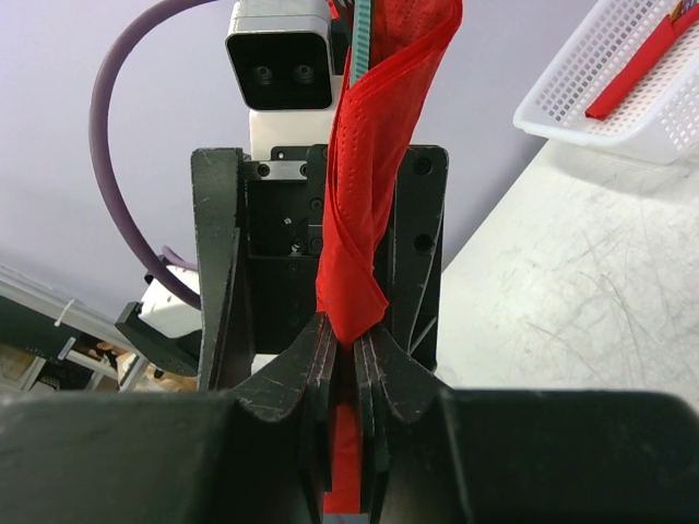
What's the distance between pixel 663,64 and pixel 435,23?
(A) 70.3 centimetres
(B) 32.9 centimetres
A

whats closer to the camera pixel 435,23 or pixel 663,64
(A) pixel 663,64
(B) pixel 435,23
B

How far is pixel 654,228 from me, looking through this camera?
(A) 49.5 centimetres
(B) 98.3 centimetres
A

